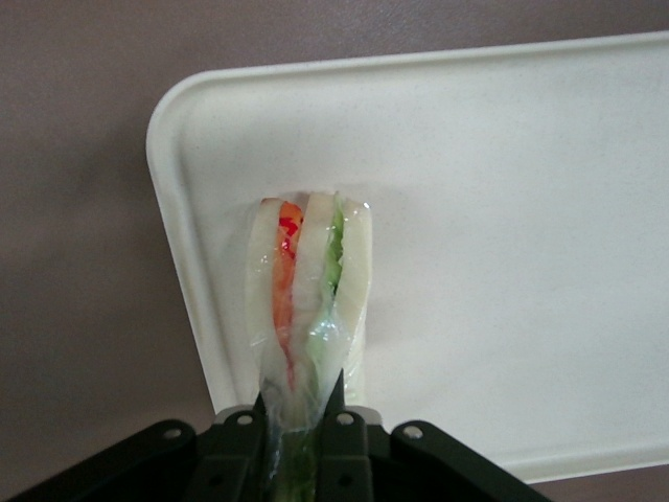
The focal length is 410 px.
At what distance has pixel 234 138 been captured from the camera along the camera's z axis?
0.18 meters

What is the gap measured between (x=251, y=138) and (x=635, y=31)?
179 mm

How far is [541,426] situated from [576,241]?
0.13m

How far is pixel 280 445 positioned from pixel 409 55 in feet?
0.52

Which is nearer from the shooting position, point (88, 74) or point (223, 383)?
point (88, 74)

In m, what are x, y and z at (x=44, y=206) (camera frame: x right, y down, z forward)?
(-0.136, -0.023, 0.187)

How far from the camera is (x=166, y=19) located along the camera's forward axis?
0.537 ft

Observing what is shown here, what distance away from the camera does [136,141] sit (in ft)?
0.59

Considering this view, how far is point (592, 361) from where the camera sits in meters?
0.25

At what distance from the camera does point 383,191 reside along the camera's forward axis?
196 mm

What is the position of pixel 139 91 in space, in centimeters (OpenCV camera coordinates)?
(-8.5, -7.1, 17.3)

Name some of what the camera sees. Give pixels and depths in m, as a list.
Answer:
- tray (502, 263): 0.217 m

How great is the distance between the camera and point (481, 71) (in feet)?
0.59

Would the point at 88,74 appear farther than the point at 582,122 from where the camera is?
No

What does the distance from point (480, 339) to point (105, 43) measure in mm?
234

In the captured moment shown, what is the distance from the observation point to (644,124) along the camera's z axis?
0.646 feet

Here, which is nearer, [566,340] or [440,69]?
[440,69]

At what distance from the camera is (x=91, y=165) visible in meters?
0.18
